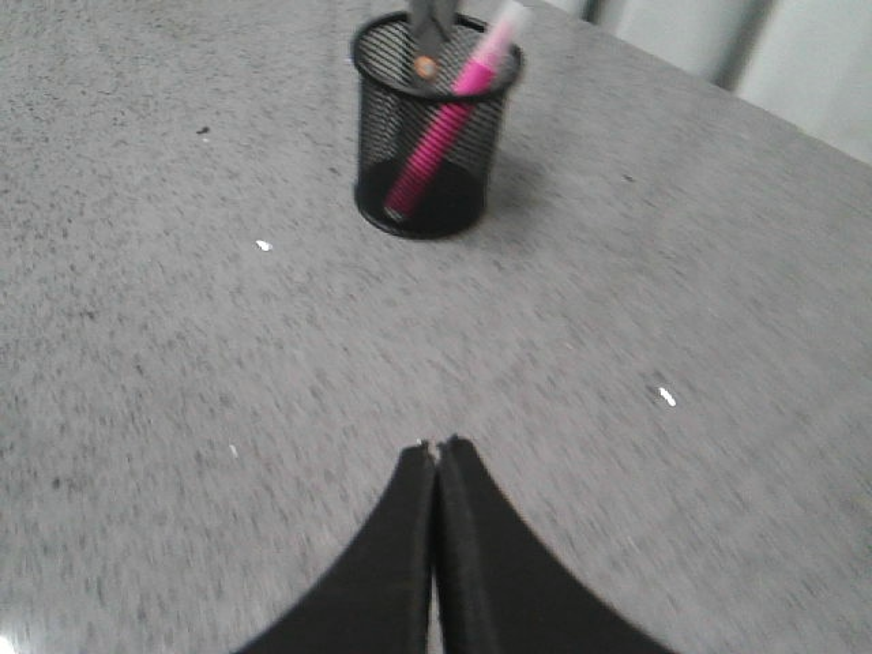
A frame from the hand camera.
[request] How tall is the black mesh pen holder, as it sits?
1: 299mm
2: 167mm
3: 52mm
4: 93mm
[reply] 4
